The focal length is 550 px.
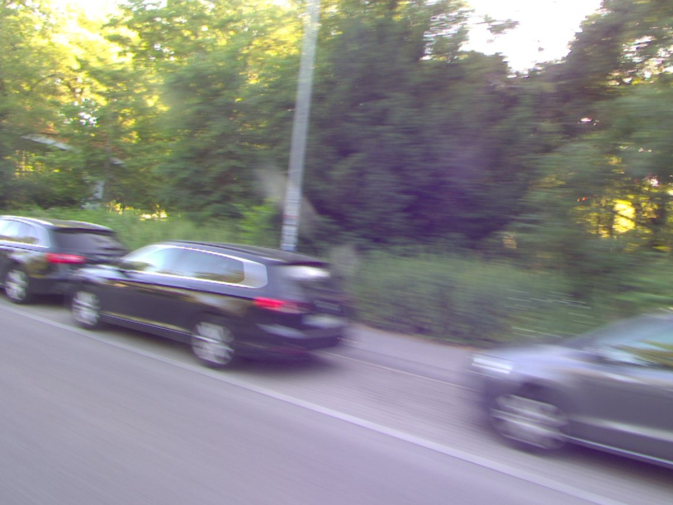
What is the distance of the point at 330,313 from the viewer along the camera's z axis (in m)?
7.00

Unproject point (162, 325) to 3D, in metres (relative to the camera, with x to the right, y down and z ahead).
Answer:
(-2.23, 0.93, 7.53)

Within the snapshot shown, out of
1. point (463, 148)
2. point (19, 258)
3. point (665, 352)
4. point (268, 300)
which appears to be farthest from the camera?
point (463, 148)

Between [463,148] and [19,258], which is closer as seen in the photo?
[19,258]

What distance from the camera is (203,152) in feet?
59.7

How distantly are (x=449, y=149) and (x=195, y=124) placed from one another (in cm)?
877

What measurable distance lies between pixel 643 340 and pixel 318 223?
34.4ft

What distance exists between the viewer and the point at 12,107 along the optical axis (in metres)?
23.9

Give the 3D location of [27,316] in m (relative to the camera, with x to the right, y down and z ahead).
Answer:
(-4.80, 0.98, 9.37)

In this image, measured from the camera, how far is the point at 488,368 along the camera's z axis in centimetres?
522

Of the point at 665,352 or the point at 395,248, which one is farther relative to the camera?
the point at 395,248

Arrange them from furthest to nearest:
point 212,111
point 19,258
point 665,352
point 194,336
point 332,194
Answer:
point 212,111 > point 332,194 > point 19,258 > point 194,336 > point 665,352

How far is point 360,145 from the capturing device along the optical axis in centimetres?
1301

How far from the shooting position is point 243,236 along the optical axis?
13449 millimetres

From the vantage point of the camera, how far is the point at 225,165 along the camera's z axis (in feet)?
54.7

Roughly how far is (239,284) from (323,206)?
7.78 metres

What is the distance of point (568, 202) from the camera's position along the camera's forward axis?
10521 mm

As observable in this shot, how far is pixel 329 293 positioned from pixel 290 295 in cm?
59

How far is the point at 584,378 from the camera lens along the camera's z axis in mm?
4480

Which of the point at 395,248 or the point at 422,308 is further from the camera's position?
the point at 395,248

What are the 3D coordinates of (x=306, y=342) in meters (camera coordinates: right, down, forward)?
(-0.35, 1.02, 6.58)

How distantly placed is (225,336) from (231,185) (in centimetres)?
1082

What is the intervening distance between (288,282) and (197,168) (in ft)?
37.6
